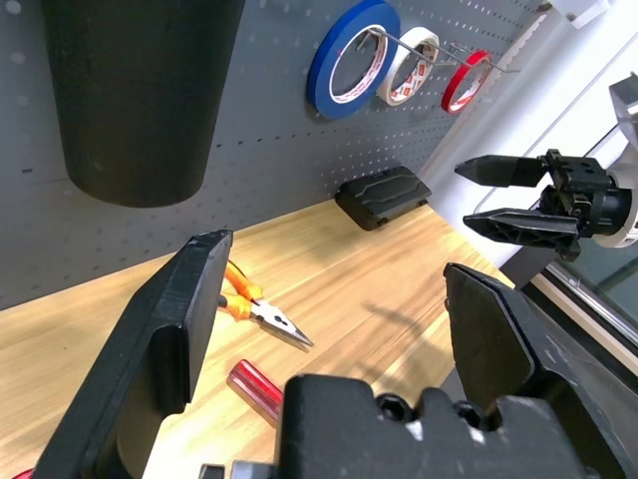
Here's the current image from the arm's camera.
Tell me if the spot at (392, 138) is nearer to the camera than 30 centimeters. no
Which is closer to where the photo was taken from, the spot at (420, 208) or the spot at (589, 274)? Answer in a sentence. The spot at (420, 208) is nearer the lens.
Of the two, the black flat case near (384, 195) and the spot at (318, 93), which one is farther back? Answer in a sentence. That would be the black flat case near (384, 195).
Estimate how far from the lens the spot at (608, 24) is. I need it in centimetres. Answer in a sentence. Its depth is about 70.6 centimeters.
